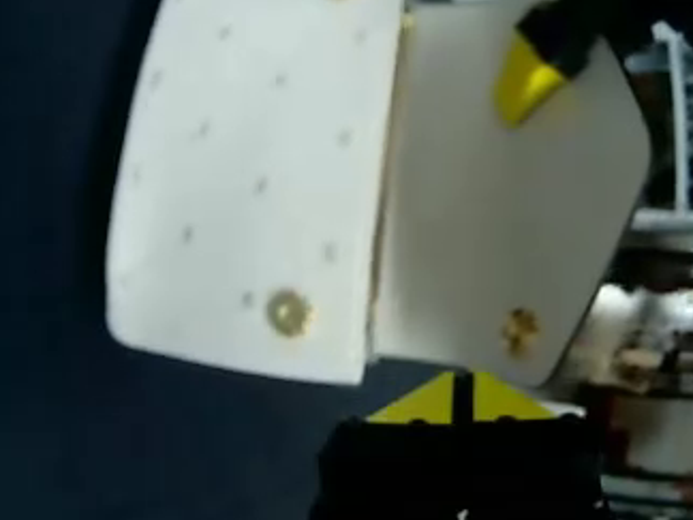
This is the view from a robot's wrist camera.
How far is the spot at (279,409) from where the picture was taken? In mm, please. The depth is 353 millimeters.
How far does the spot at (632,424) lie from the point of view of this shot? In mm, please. Somewhere near 3321 millimeters.
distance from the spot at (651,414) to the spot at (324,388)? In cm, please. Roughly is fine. My estimate is 405 centimeters.
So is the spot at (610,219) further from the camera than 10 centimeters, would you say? Yep
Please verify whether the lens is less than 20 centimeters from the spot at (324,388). Nope
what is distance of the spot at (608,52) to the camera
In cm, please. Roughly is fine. The depth is 15 centimeters.
